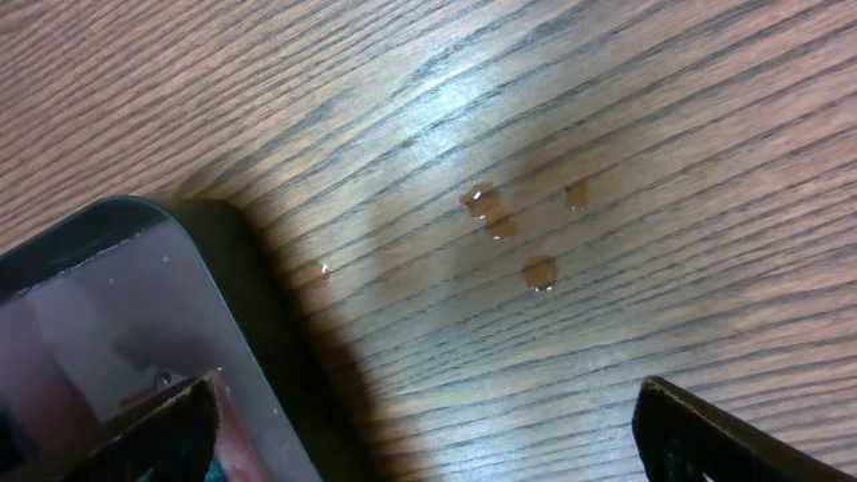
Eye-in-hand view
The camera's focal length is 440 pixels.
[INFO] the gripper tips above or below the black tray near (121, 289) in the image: below
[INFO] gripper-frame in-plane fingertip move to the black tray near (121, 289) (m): 0.134 left and 0.028 down
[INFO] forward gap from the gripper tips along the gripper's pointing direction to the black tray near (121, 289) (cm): 9.0
